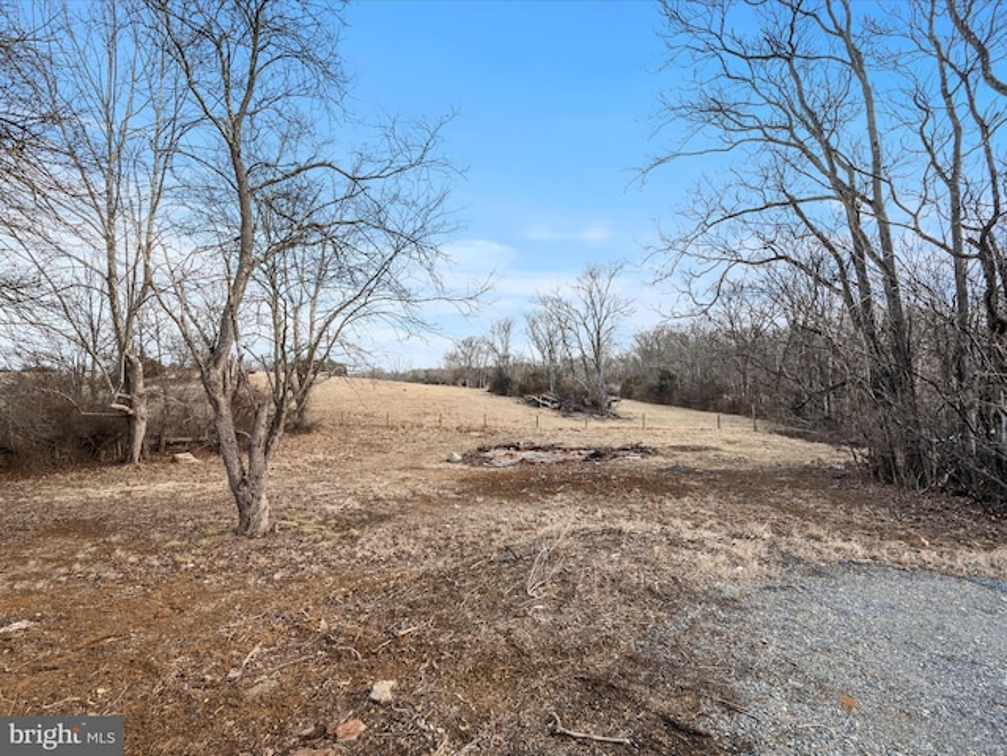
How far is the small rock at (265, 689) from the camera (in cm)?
264.5
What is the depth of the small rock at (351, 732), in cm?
225.7
